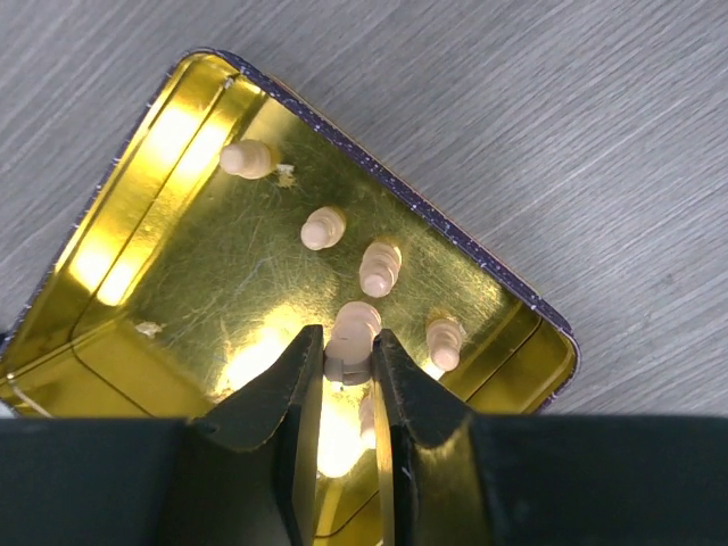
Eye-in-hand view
A string stretched from point (134, 490) to point (352, 127) would measure 7.6 inches.
The distance separating point (621, 499) and point (32, 130) is roughly 10.6 inches.
Comparing point (352, 127) and point (621, 499), the more distant object is point (352, 127).
Of point (635, 522) and point (650, 237), the one with the larger depth is point (650, 237).
The Euclidean distance from point (650, 237) to point (635, 522) measures 8.1 inches.
The distance from the camera to point (412, 367) comes out to 4.2 inches.
The estimated depth of point (32, 130) from the camera is 8.8 inches.
In this image, the depth of point (134, 490) is roughly 1.2 inches.
